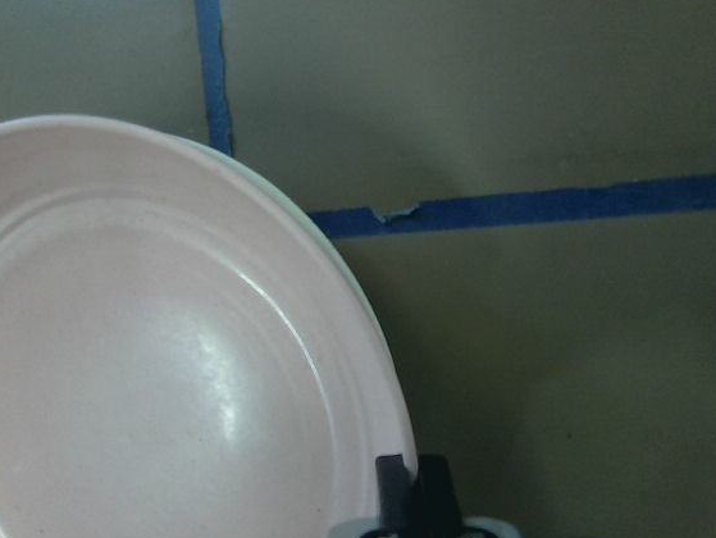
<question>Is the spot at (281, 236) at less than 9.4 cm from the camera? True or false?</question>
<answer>false</answer>
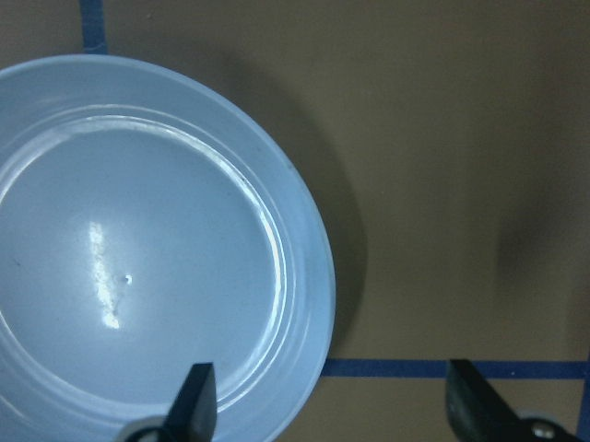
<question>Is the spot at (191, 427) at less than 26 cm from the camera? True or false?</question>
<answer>true</answer>
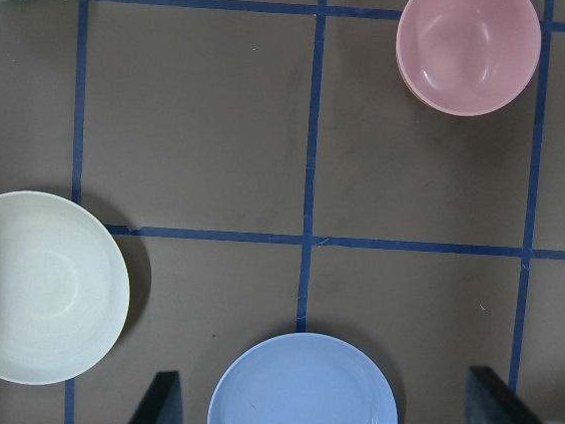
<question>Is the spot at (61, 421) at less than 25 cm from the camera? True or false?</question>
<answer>false</answer>
